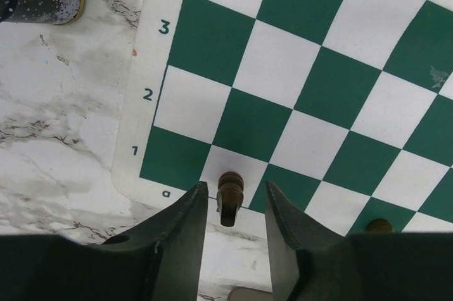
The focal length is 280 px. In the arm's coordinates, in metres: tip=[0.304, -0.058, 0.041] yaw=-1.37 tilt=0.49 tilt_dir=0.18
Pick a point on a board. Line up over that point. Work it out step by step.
Board: pixel (332, 92)
Spot straight below the gripper: (236, 166)
Offset right in the image ~ 0.054 m
Offset up in the image ~ 0.047 m
Image right, in the arm's axes = (cos(yaw), sin(yaw)) = (cos(-1.37), sin(-1.37)) = (0.199, -0.980)
Image up, in the arm's axes = (-sin(yaw), cos(yaw)) = (0.980, 0.199)
Move = offset right * image right + offset up * image up = 0.054 * (0.199, -0.980) + 0.047 * (0.980, 0.199) = (0.057, -0.044) m
Goal = tip + move = (0.304, -0.058) + (0.057, -0.044) = (0.361, -0.102) m
Distance to move = sqrt(0.057**2 + (-0.044)**2) = 0.072 m
Lined up to begin with (within 0.02 m)? 0.072 >= 0.02, so no
